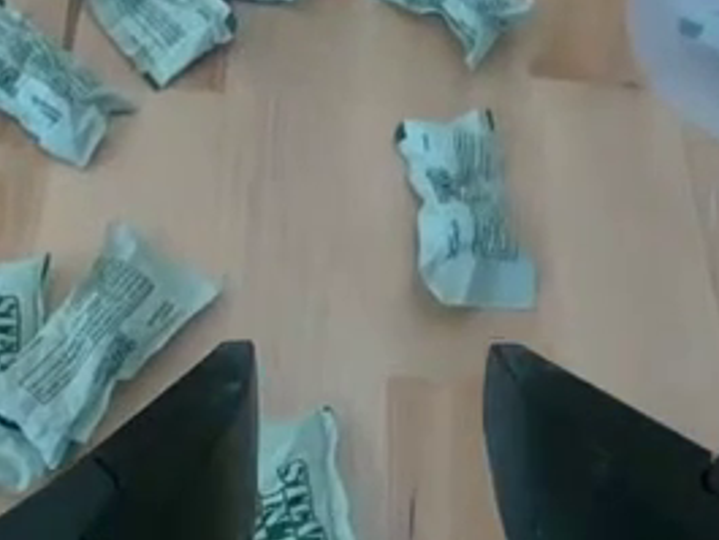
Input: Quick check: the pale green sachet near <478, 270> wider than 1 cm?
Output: yes
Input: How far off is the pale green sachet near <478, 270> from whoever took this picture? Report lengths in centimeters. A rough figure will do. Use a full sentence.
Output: The z-distance from the camera to the pale green sachet near <478, 270> is 22 cm.
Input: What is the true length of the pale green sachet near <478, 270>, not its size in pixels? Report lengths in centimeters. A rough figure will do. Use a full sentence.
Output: Judging from the image, the pale green sachet near <478, 270> is about 5 cm long.
